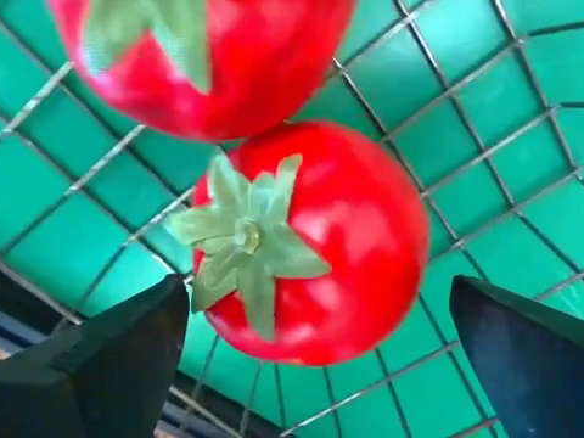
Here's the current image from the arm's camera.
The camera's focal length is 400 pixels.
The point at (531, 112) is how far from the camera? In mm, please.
The point at (531, 112) is at a depth of 142 millimetres.
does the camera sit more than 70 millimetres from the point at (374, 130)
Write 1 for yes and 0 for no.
1
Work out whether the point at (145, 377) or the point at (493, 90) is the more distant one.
In terms of distance to the camera, between the point at (145, 377) and the point at (493, 90) the larger belongs to the point at (493, 90).
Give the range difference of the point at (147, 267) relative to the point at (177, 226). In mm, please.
Relative to the point at (177, 226), the point at (147, 267) is further back by 62 millimetres.
